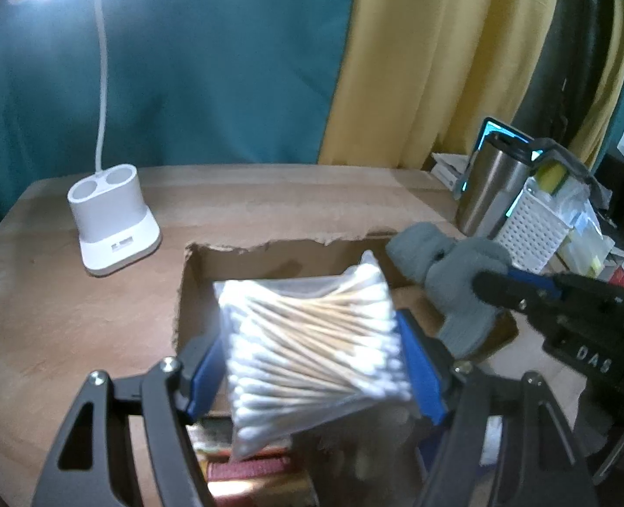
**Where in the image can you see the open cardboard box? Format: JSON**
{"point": [272, 255]}

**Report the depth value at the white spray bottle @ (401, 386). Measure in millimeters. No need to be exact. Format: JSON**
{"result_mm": null}

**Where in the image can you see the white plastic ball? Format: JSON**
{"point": null}

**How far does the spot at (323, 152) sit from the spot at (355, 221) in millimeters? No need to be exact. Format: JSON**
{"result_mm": 168}

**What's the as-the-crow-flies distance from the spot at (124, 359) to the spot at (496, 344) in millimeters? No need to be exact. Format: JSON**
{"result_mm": 309}

